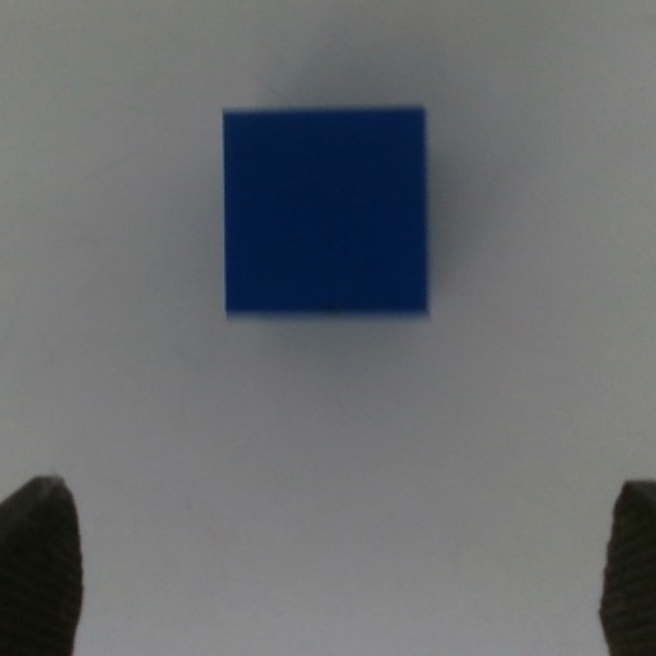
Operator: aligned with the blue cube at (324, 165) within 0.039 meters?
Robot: yep
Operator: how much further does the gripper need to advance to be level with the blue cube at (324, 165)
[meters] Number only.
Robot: 0.116
